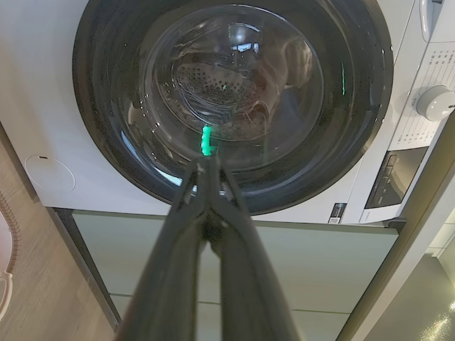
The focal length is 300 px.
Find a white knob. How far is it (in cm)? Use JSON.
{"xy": [437, 103], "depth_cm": 42.4}
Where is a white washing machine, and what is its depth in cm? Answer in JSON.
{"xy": [278, 33], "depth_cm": 42.3}
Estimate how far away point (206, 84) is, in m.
0.494
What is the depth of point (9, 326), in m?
0.636
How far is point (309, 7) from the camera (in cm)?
37.1
